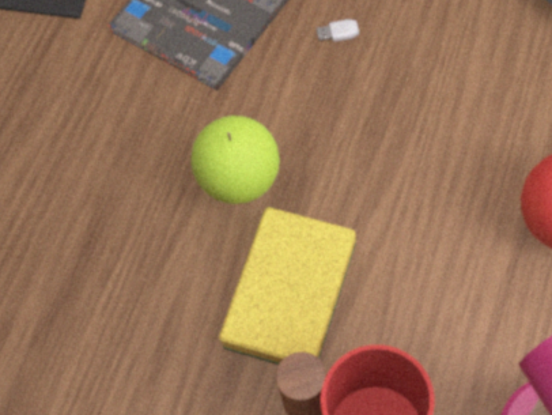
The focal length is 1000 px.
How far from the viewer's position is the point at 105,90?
885 mm

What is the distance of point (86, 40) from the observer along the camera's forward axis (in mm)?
909

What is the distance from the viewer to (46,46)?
35.79 inches

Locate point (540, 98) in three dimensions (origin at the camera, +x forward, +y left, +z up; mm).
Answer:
(848, -224, 92)

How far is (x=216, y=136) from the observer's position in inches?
30.80

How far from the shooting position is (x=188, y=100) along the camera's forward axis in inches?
34.41

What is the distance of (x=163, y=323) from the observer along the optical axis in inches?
31.00

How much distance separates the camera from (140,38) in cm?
89.4

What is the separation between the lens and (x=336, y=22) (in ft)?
2.908

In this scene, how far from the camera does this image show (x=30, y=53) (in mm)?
907

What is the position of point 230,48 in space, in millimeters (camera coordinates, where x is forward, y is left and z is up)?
(882, 39, 138)
